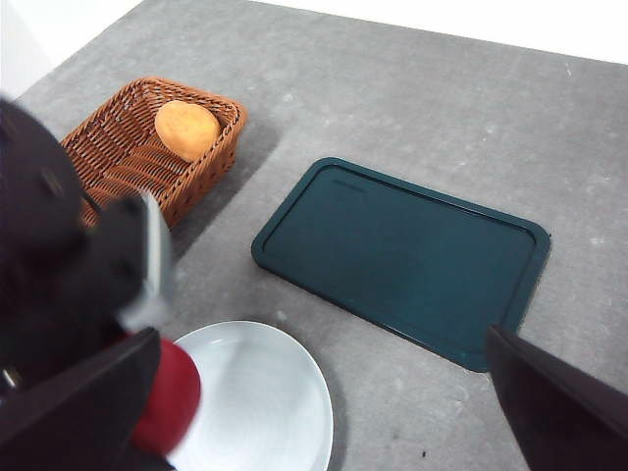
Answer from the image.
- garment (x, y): garment not found
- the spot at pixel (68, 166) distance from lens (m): 0.19
